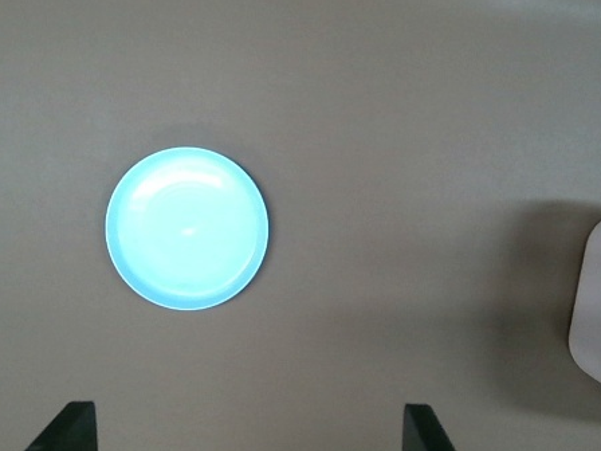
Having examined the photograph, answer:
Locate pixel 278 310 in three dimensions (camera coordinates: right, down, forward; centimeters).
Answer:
(-2.7, 10.1, 61.2)

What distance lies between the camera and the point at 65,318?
60.3cm

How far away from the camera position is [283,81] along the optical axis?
1.976ft

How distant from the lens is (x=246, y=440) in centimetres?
61.6

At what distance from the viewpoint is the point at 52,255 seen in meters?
0.600

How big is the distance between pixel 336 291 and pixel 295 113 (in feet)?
0.699

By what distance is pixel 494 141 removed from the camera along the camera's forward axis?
61.4 cm

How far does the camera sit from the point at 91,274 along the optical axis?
1.976ft

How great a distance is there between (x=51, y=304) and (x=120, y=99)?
0.831 feet

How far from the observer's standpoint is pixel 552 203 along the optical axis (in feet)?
2.034

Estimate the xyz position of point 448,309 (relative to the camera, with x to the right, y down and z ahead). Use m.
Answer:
(0.175, 0.100, 0.620)

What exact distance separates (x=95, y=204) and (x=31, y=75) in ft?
0.543

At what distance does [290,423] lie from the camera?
0.617 meters

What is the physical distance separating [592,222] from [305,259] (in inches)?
13.46

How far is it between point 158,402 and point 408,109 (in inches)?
17.86

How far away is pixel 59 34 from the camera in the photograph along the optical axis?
1.937 feet

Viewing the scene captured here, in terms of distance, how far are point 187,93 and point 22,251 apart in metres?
0.269

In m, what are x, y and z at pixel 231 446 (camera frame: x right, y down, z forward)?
(-0.083, 0.266, 0.616)
